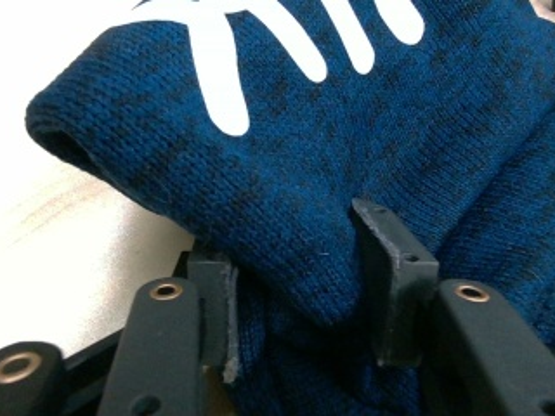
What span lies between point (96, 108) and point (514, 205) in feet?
0.367

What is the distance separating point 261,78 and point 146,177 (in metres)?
0.036

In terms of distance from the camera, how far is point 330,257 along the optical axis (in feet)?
0.262

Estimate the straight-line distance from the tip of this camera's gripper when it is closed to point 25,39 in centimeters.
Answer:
12.1

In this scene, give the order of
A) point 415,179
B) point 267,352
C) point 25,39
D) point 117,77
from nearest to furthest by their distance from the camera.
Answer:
1. point 117,77
2. point 267,352
3. point 415,179
4. point 25,39

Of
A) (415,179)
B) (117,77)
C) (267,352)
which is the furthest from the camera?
(415,179)

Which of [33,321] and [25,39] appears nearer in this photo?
[33,321]

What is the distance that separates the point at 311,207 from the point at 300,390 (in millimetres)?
41

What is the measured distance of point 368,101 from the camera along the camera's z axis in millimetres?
110

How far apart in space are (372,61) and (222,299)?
0.082 meters

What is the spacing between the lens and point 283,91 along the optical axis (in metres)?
0.089

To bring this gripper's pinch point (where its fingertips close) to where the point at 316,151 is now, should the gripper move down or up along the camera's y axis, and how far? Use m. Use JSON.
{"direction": "up", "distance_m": 0.021}

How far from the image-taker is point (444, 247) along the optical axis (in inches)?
4.16

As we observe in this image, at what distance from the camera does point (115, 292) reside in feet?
0.330

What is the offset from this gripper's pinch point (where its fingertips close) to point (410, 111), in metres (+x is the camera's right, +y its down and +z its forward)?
(0.037, -0.038, 0.007)

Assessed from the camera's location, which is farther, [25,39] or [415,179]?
[25,39]

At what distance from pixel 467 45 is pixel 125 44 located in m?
0.115

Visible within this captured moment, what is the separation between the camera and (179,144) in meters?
0.069

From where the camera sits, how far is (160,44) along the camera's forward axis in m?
0.072

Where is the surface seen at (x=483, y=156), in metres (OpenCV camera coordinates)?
(0.062, -0.015, 0.116)

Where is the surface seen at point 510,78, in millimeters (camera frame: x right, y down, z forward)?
(80, -45, 132)

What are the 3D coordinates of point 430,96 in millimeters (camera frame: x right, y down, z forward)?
(50, -37, 125)

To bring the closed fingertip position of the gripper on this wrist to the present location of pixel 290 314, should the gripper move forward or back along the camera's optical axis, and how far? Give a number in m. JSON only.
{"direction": "back", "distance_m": 0.028}

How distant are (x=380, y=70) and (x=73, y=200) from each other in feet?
0.329

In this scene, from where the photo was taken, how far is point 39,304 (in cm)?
9.4

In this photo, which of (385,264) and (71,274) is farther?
(71,274)

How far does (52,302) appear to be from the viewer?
3.75 inches
